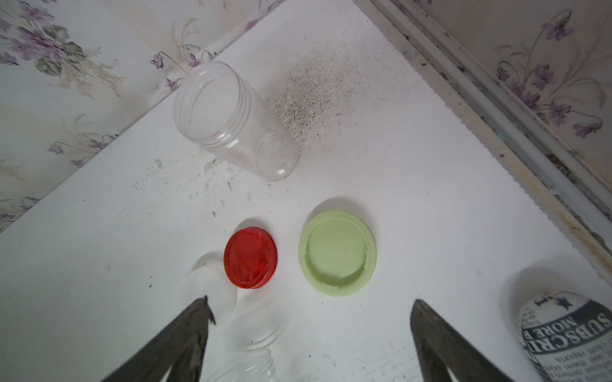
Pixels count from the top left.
Q: How much more forward travel do the fingers need to be level with the green lid at <336, 248>? (in millimeters) Leave out the unit.
A: 113
Q: How much more forward travel do the fingers need to be level with the red lid at <249, 258>? (in millimeters) Leave out the unit.
A: 121
Q: How much more forward travel do the fingers need to be level with the jar at <224, 117>? (in millimeters) Leave out the unit.
A: 103
Q: how much do we translate the arm in the plane perpendicular to the gripper's axis to target the jar at <224, 117>
(in millimeters)
A: left: 64 / up: 61
